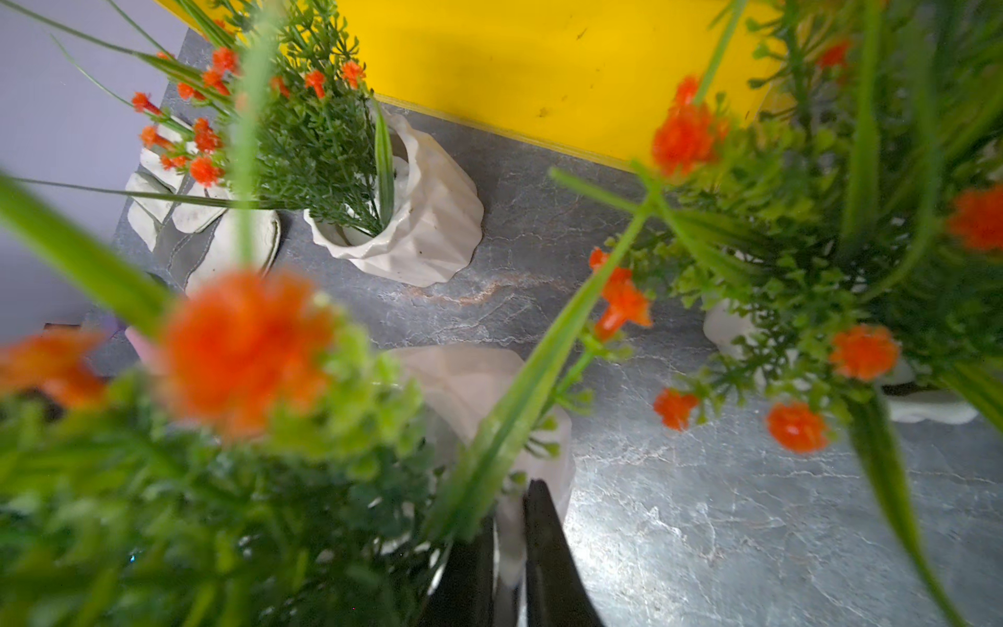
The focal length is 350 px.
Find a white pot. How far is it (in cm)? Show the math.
Location: (430, 238)
Edge pixels: (359, 268), (452, 159)
Size in pixels = √((452 - 359)² + (268 - 159)²) = 143 px
True size ≈ 8.4 cm
Distance from the camera = focal length · true size / size in pixels = 350 · 8.4 / 143 = 20.6 cm
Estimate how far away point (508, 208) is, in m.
0.250
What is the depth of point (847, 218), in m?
0.066
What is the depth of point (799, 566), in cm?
17.4
